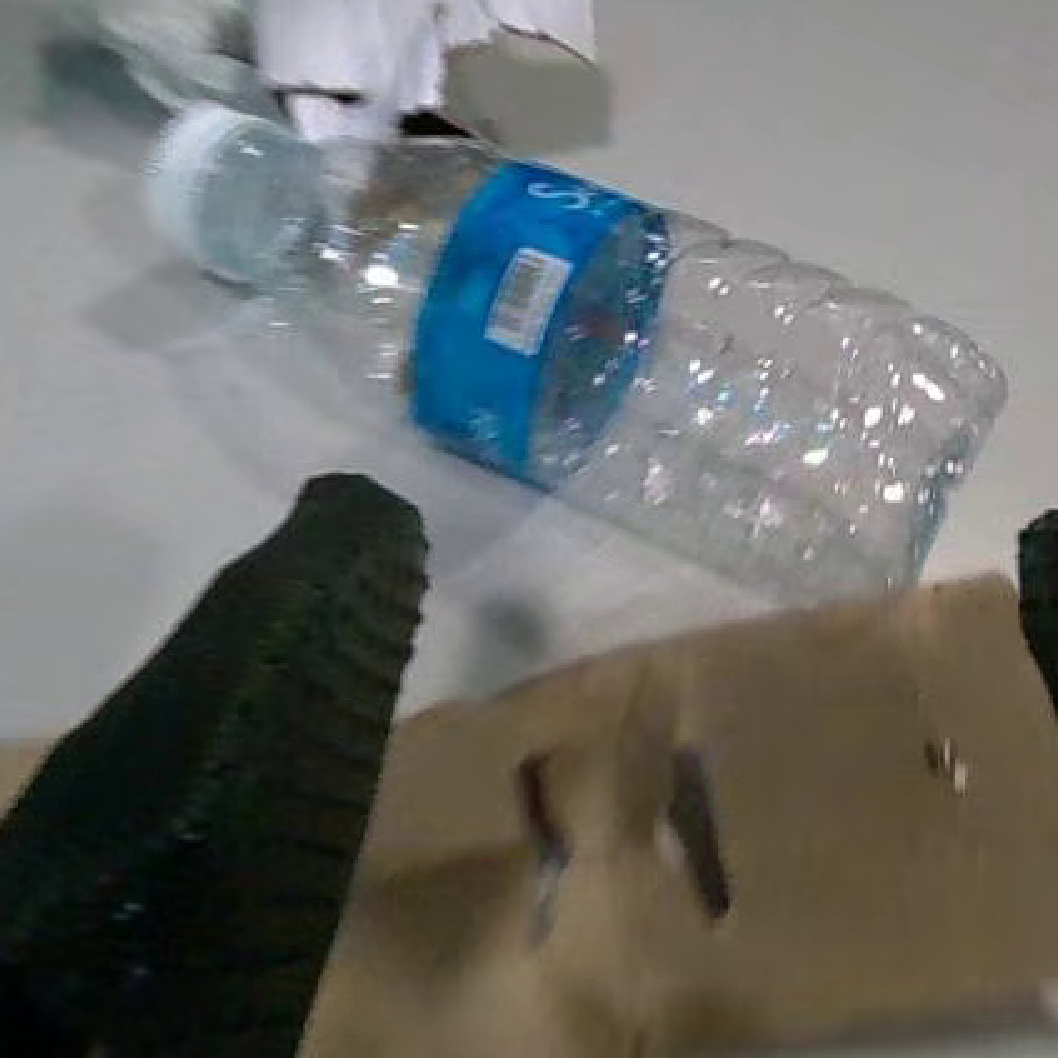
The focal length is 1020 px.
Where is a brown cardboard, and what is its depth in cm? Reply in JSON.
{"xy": [904, 846], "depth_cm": 13.2}
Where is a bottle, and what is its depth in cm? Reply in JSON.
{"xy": [754, 408], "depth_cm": 16.4}
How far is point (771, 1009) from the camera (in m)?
0.120
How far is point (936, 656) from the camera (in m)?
0.147
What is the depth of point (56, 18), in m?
0.266
